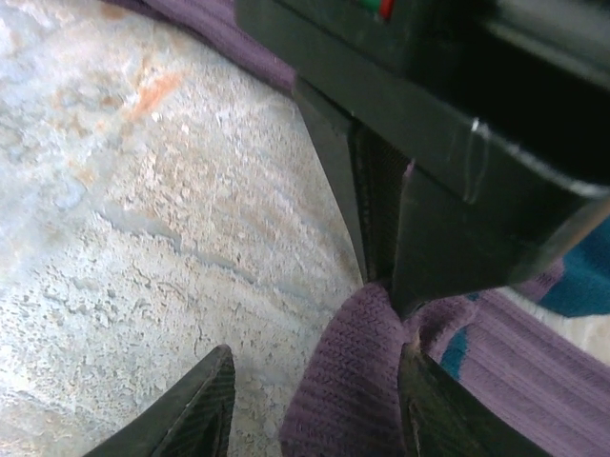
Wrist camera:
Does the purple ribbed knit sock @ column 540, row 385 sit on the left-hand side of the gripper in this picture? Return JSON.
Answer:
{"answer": false}
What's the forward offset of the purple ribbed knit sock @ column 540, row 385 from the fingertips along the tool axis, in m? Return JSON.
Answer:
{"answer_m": 0.027}
